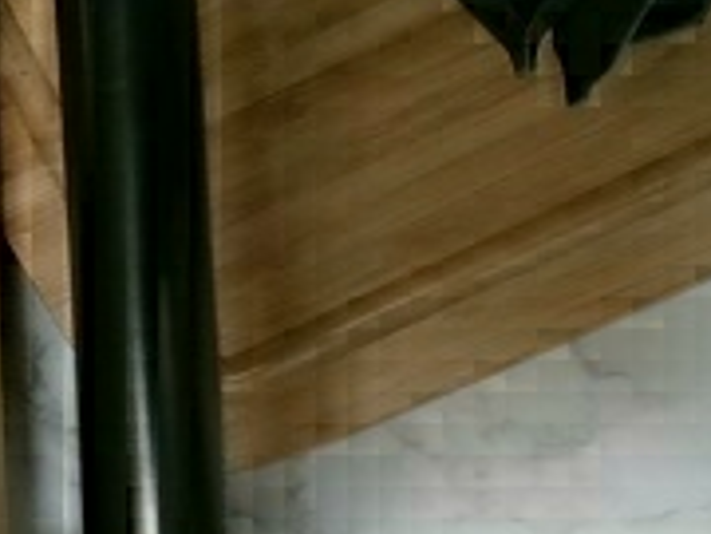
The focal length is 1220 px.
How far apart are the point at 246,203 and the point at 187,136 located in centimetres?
6.7

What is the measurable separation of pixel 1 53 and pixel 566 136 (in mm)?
124

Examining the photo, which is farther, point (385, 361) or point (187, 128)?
point (385, 361)

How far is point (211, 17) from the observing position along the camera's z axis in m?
0.260

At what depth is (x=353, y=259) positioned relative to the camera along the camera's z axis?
25.1 centimetres

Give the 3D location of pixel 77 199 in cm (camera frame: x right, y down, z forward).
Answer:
(-4.3, -1.0, 18.6)

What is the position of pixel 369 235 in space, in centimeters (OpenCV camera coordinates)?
(0.3, -0.7, 25.1)

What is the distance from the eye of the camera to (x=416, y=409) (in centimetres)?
25.8

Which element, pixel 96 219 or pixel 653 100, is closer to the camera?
pixel 96 219

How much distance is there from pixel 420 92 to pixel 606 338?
64mm

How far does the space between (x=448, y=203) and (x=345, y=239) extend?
22 mm

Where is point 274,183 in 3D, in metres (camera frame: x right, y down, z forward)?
(-0.017, -0.017, 0.255)

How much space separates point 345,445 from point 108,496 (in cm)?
9.1

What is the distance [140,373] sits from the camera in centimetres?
17.9

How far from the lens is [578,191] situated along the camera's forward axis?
0.809ft

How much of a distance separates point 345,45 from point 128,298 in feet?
0.316

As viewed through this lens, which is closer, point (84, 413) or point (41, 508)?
point (84, 413)

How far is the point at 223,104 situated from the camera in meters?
0.258

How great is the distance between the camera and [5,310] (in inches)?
10.72

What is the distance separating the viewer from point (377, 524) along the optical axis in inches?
10.15

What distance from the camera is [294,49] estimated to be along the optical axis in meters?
0.257
